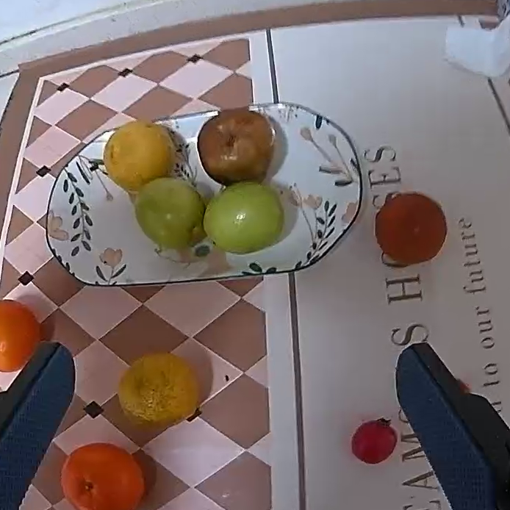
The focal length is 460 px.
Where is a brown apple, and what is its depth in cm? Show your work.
Location: (234, 145)
Edges: (198, 151), (273, 141)
Span in pixels = sqrt((273 - 198)**2 + (151 - 141)**2) = 76 px
True span ~ 5.9 cm
Distance = focal length * true span / span in pixels = 460 * 5.9 / 76 = 35.7 cm
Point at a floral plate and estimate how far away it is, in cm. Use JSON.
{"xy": [95, 237], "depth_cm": 40.1}
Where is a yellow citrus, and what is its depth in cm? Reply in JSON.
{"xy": [156, 390], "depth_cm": 29.0}
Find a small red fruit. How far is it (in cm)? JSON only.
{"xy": [373, 439], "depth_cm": 27.6}
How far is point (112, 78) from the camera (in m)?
0.50
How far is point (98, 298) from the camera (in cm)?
38.6
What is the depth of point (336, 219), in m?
0.35
